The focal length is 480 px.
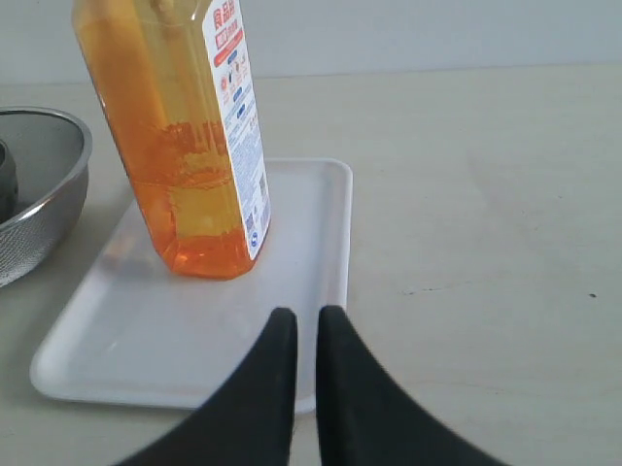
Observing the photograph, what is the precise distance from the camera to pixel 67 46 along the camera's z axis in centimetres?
66.4

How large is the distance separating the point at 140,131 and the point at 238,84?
6.9 cm

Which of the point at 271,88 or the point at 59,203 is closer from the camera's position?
the point at 59,203

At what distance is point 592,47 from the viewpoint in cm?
62.1

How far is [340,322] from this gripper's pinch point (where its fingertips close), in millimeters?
17

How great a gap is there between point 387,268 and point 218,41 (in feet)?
0.654

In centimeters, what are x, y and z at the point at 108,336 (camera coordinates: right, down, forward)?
(-13.9, 8.4, 33.2)

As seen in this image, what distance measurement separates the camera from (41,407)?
0.295 meters

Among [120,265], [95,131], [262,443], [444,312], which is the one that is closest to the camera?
[262,443]

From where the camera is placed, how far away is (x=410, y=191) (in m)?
0.438

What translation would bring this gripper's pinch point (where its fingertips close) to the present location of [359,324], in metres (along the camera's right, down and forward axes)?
(0.034, 0.043, 0.204)

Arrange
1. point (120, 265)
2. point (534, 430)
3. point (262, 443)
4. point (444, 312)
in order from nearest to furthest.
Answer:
point (262, 443) → point (534, 430) → point (444, 312) → point (120, 265)

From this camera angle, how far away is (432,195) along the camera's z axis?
43.2 centimetres

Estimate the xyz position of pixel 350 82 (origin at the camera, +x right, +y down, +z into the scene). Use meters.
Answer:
(0.054, -0.179, 0.647)

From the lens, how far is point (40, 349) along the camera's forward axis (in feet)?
1.049

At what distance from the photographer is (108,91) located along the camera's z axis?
275mm

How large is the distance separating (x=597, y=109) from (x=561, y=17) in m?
0.142

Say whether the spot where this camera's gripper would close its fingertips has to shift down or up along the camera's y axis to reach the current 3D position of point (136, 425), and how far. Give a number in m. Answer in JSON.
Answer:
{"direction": "down", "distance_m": 0.091}

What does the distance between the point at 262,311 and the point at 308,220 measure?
10.3 centimetres

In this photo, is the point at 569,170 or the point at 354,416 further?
the point at 569,170

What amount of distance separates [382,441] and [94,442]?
26.8 centimetres

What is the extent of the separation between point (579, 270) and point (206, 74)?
0.290 m

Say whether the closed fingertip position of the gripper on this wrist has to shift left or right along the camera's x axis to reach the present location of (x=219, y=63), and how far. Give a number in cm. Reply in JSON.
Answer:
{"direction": "left", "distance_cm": 5.2}

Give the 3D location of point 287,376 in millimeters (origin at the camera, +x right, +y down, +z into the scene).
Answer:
(-4, 29, 85)

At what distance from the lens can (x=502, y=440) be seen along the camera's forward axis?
0.258 meters

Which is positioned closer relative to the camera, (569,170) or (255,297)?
(255,297)

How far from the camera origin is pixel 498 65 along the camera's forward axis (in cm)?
64.5
